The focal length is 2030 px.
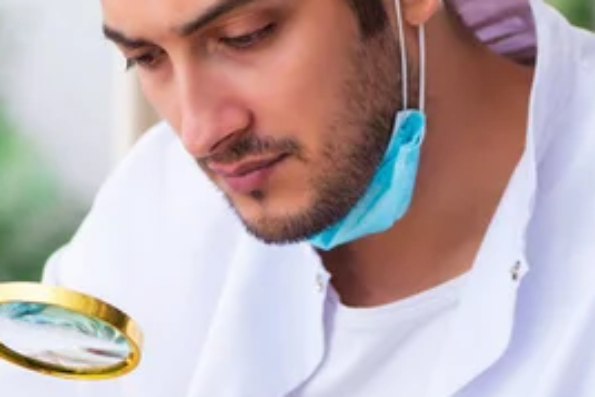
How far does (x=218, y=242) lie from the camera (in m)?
1.71

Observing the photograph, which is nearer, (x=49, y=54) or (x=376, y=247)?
(x=376, y=247)

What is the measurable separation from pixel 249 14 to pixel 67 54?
204 inches

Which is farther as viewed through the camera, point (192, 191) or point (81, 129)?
point (81, 129)

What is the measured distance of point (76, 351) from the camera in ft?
3.97

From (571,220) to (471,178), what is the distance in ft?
0.38

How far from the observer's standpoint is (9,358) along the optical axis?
4.05 feet

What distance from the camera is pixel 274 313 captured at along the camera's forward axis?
1.63 metres

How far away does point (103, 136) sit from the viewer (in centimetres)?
661

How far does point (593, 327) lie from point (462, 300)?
98 mm

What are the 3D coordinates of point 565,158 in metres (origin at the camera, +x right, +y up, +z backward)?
(0.21, 0.03, -1.57)

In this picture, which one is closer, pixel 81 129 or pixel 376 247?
pixel 376 247

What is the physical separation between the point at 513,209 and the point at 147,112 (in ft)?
2.86

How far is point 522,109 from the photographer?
167 centimetres

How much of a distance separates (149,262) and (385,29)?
0.32 metres

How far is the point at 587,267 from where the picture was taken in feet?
4.98

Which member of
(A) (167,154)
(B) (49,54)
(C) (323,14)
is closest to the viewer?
(C) (323,14)

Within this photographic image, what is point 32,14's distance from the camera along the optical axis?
6443 millimetres

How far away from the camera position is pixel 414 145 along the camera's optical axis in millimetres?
1571

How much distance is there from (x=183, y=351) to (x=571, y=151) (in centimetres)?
36

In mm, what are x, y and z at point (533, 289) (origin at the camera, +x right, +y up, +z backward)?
(177, -68, -1525)

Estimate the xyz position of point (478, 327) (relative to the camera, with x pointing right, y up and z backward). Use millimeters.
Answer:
(133, -95, -1498)

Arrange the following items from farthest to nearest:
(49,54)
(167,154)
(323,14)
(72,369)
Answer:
(49,54), (167,154), (323,14), (72,369)
